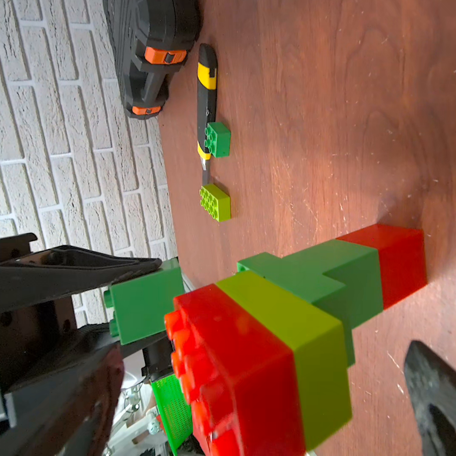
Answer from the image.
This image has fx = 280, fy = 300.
The move that takes the tool tip to the utility knife located at x=207, y=93, in its own frame, is 74 mm left, 37 mm up and 309 mm forward.
To bring the jaws onto the black case located at x=150, y=23 vertically in the wrist view, the gripper should travel 109 mm up.
In the gripper's forward direction, the gap from the tips to the black case located at x=150, y=23 measures 322 mm.
Measured against the claw, the small green brick located at x=219, y=139 lies left.
In the tool frame, the lime building block located at x=295, y=313 is offset from the fingertips by 10 mm right, 7 mm up and 12 mm forward.
For the fingertips to be even with the dark green brick located at x=147, y=300, the arm must advance 48 mm.
The camera is separated from the lime brick located at x=215, y=202 by 388 mm.
To line up with the lime brick located at x=215, y=202, the gripper must shift left.
